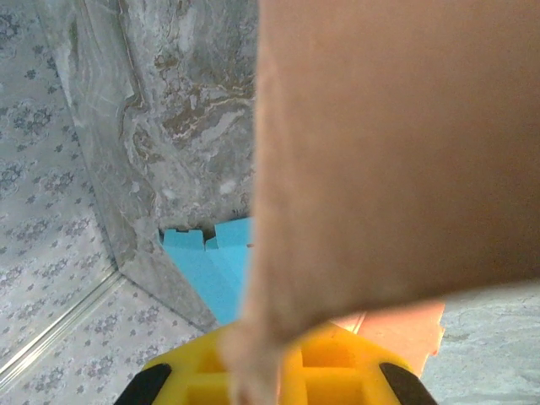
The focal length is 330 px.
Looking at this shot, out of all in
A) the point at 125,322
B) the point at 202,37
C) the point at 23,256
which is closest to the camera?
the point at 202,37

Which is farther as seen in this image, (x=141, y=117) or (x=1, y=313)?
(x=1, y=313)

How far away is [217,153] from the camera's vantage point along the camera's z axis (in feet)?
1.114

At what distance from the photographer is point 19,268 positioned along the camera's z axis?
1.746 feet

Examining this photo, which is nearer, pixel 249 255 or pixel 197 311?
pixel 249 255

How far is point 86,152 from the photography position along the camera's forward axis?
1.577 ft

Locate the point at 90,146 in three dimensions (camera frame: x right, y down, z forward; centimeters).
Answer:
(-25.5, -8.0, 46.3)

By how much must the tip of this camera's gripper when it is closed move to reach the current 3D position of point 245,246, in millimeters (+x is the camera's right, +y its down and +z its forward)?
(-29, 13, 267)

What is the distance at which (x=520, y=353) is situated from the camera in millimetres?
295

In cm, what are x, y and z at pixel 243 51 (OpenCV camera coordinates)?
(-2.1, -11.7, 25.4)

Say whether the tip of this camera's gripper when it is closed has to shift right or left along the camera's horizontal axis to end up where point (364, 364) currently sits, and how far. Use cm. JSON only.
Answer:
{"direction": "right", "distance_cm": 1.7}

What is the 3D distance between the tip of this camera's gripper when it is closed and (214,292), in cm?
42.1

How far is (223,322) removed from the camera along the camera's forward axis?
570mm

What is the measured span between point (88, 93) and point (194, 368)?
418mm

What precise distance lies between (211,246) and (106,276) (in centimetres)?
47.2

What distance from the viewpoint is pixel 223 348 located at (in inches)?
2.83

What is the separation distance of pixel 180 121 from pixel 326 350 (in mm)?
309

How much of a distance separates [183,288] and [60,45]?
419 mm

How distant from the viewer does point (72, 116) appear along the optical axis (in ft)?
1.438

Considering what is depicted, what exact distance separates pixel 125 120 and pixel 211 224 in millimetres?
161

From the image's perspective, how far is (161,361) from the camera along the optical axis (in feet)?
0.215

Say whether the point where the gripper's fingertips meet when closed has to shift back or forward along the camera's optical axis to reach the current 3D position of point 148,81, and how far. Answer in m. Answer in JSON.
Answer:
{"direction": "forward", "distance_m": 0.234}

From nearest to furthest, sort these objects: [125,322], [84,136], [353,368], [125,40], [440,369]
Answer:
1. [353,368]
2. [125,40]
3. [440,369]
4. [84,136]
5. [125,322]

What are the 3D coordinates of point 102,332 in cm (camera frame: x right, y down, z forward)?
(-35.6, 27.2, 68.9)

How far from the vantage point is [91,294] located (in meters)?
0.719

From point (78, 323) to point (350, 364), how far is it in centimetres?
78.7

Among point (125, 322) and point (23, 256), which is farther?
point (125, 322)
